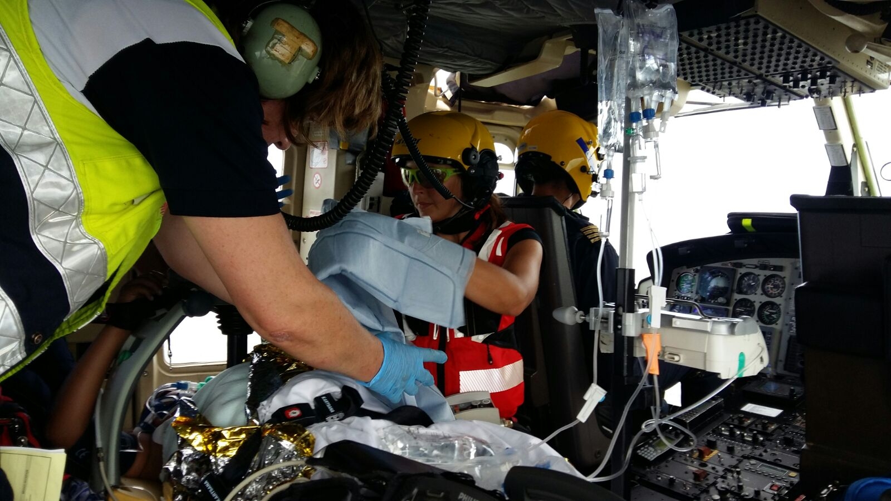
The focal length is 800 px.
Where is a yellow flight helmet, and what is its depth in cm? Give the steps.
Position in the image: (454, 148)
Edge pixels: (408, 122), (498, 173)
Size in pixels = √((498 - 408)² + (173 - 122)²) = 103 px
Actual size ≈ 28.9 cm
Distance = focal length · actual size / size in pixels = 800 · 28.9 / 103 = 224.5 cm
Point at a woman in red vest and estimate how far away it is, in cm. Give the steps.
Position in the image: (491, 245)
Edge pixels: (448, 111), (502, 416)
Size in pixels = √((502 - 448)² + (416 - 111)²) = 310 px
Actual size ≈ 81.8 cm
Distance = focal length · actual size / size in pixels = 800 · 81.8 / 310 = 211.1 cm
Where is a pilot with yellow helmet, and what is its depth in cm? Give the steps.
Position in the image: (570, 185)
Edge pixels: (546, 111), (602, 372)
Size in pixels = √((602 - 546)² + (372 - 111)²) = 267 px
Actual size ≈ 91.3 cm
Distance = focal length · actual size / size in pixels = 800 · 91.3 / 267 = 273.6 cm
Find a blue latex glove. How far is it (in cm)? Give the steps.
Position in the image: (403, 369)
Edge pixels: (371, 389), (436, 349)
Size in pixels = √((436 - 371)² + (389 - 349)²) = 76 px
Actual size ≈ 13.6 cm
Distance = focal length · actual size / size in pixels = 800 · 13.6 / 76 = 143.2 cm
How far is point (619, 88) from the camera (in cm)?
162.9
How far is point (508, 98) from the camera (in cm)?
340.0
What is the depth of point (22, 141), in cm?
108.6
